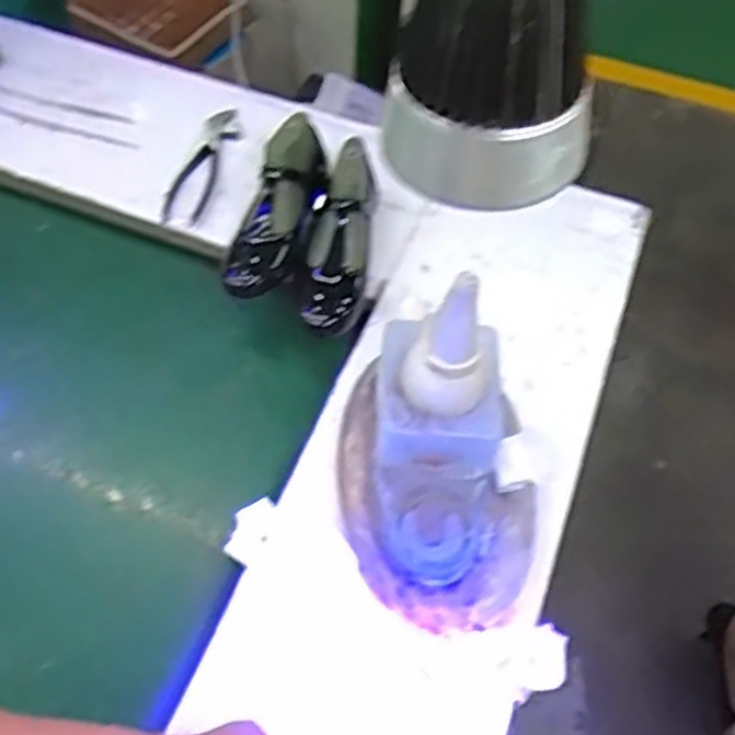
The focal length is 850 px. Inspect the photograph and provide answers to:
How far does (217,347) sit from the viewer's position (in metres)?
0.975

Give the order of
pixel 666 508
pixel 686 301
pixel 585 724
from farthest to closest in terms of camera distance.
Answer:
pixel 686 301 → pixel 666 508 → pixel 585 724

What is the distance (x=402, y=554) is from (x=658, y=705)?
3.010ft

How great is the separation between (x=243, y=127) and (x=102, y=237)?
0.228m

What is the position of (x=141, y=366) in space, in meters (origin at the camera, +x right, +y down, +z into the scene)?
(-0.264, -0.001, 0.986)

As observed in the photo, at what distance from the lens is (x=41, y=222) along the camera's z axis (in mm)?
1067

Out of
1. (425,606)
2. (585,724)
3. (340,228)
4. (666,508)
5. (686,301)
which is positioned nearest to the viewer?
(425,606)

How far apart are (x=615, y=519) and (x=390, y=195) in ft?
3.003

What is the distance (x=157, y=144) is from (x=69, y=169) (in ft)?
0.386

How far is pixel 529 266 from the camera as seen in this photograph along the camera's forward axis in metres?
0.969

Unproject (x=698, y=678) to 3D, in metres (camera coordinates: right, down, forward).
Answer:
(0.540, 0.507, 1.470)

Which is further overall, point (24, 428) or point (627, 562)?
point (627, 562)

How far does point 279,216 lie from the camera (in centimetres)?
91.5

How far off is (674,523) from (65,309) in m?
1.149

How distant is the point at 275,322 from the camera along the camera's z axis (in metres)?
0.960

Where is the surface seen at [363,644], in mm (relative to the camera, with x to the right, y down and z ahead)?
(-5, 229, 727)

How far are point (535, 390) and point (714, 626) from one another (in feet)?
2.760

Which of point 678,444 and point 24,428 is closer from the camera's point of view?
point 24,428

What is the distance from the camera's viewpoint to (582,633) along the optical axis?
1.541 meters

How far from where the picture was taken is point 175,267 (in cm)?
101.5

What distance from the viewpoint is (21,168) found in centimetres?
106.2

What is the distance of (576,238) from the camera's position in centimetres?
99.2

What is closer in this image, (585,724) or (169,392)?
(169,392)
